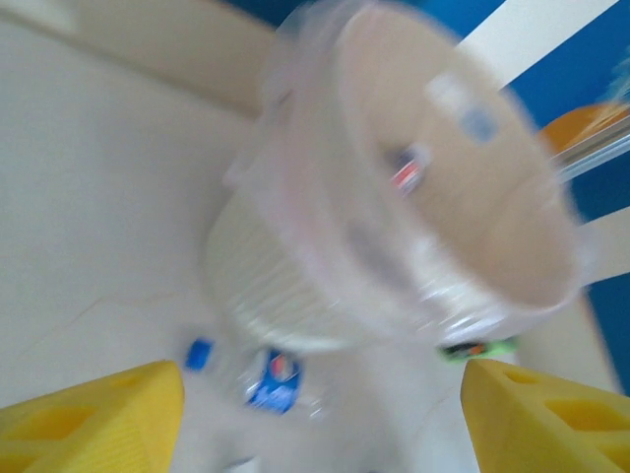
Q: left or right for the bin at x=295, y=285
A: Left
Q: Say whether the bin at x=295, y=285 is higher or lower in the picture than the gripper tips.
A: Higher
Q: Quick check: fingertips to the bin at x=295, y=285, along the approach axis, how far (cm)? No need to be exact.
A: ~18 cm
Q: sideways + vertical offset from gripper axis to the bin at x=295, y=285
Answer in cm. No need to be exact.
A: Left 2 cm, down 9 cm
